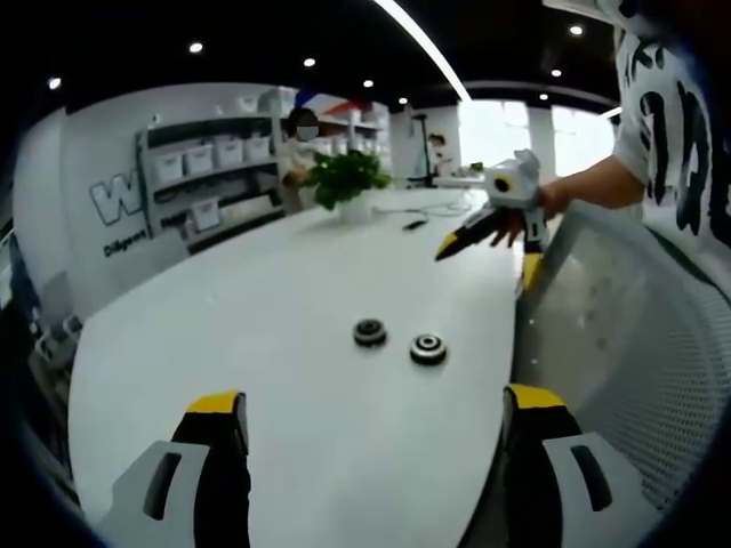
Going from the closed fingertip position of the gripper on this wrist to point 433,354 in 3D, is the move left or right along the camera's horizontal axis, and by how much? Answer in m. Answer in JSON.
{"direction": "right", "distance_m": 0.064}

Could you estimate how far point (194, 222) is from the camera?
1825 mm

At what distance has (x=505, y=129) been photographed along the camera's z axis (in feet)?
12.259

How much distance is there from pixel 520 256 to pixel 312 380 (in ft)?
1.700

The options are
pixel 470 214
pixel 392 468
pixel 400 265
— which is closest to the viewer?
pixel 392 468

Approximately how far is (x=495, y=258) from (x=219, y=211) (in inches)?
98.76

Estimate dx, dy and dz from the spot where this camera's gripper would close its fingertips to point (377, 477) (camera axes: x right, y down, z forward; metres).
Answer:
(0.001, 0.100, 0.032)

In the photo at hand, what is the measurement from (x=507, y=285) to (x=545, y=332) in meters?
0.150

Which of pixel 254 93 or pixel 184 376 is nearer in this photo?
pixel 184 376

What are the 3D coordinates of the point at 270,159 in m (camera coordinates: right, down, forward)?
(-1.053, -1.259, 2.132)

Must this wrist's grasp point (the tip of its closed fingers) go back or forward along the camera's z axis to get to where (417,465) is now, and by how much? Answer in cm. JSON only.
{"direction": "forward", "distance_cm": 3.9}

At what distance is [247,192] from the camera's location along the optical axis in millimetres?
2514

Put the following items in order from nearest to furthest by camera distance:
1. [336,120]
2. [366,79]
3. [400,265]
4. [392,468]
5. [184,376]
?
1. [392,468]
2. [184,376]
3. [400,265]
4. [336,120]
5. [366,79]

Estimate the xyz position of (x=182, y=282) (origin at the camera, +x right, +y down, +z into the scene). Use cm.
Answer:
(-60.0, 0.6, 59.7)

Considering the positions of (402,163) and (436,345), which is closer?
(436,345)

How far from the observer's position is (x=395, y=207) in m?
1.177

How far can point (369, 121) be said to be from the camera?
12.741 ft

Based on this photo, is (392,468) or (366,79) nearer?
(392,468)

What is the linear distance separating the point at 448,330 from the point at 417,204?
99.7 centimetres

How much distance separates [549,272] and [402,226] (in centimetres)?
57.1

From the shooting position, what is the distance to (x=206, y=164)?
166.3cm

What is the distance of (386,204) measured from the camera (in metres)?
1.290

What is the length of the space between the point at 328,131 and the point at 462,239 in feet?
11.981

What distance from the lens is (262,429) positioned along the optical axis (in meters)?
0.192

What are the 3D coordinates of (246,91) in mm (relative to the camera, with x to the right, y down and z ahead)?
(-1692, -2545, 2191)

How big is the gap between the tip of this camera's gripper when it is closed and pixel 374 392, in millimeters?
131

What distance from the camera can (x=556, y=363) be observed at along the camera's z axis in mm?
197
